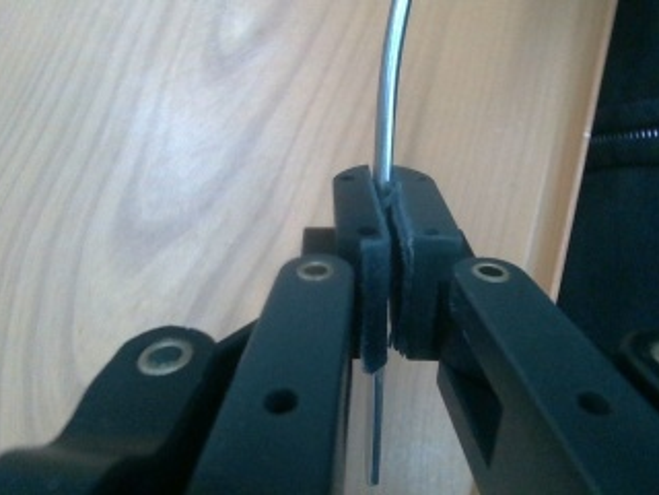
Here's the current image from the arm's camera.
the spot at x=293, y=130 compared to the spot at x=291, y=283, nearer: The spot at x=291, y=283
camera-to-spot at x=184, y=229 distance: 0.154 m
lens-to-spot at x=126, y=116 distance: 0.158 m
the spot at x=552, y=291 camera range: 0.162 m
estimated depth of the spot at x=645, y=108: 0.172 m
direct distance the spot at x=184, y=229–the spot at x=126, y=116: 0.045 m
